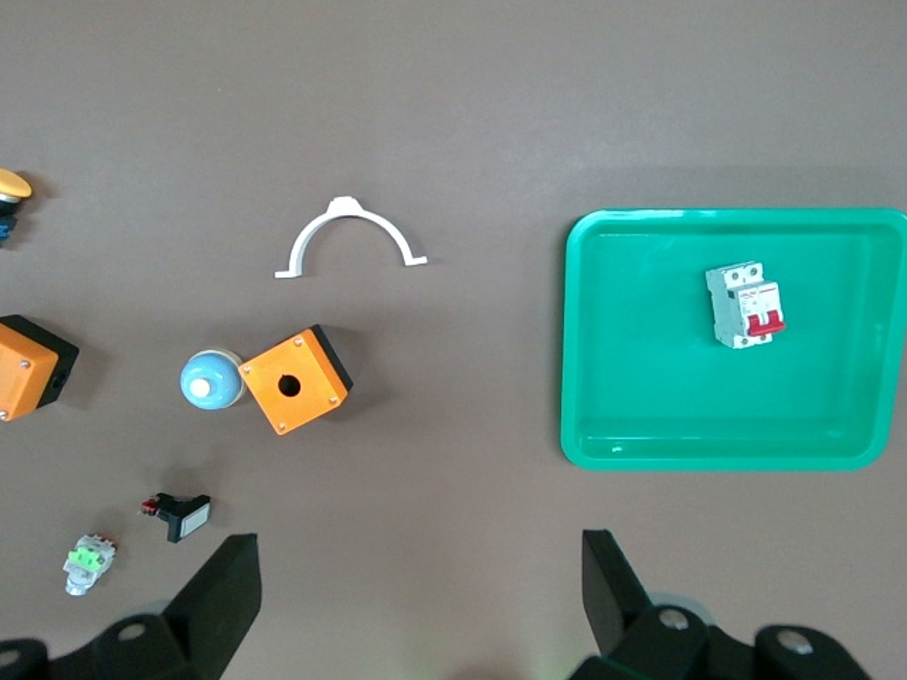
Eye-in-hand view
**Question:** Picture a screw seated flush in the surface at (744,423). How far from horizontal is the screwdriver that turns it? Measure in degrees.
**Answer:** 84

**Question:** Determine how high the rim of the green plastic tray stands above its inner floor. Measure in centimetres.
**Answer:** 2.7

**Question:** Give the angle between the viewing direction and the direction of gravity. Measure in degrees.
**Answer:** 11

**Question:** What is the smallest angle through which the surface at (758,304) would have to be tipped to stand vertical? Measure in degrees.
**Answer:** 81

